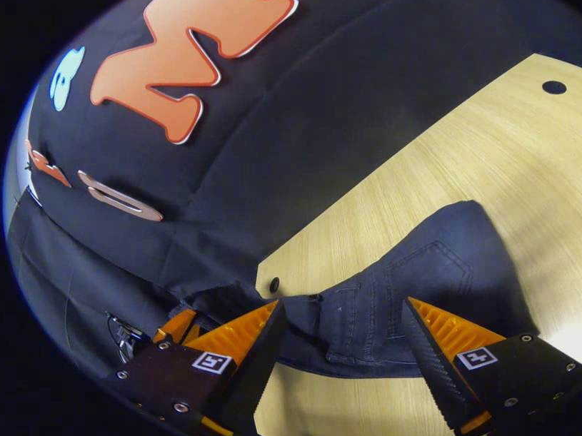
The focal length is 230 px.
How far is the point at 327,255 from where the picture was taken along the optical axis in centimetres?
46.6

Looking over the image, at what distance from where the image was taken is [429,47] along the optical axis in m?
0.222

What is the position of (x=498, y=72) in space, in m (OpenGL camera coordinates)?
(0.408, 0.354, -0.219)

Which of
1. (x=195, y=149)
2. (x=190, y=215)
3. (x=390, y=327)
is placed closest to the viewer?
(x=390, y=327)

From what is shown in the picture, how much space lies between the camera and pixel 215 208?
54.9cm

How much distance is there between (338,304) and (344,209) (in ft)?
0.821

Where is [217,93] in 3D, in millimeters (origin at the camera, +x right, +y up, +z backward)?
(-132, 223, -306)

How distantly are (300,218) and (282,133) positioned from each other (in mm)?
274

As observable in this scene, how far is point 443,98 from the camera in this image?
303 millimetres

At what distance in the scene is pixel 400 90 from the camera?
30.2cm

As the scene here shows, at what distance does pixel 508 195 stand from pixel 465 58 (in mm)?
318

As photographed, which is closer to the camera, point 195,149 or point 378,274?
point 378,274

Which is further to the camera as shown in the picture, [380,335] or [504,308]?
[380,335]

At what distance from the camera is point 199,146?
0.393 metres

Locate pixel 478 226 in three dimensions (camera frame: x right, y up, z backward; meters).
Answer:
(0.180, -0.012, -0.165)

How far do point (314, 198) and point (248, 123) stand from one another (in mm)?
251

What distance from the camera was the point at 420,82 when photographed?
0.284 metres

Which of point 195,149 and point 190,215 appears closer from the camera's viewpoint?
point 195,149

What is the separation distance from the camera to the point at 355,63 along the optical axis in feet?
0.884

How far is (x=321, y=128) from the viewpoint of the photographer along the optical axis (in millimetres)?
374

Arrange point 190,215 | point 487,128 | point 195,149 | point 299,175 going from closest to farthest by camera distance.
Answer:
point 487,128 → point 195,149 → point 299,175 → point 190,215

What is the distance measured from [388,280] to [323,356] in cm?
17.3

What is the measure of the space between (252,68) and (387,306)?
16.49 inches
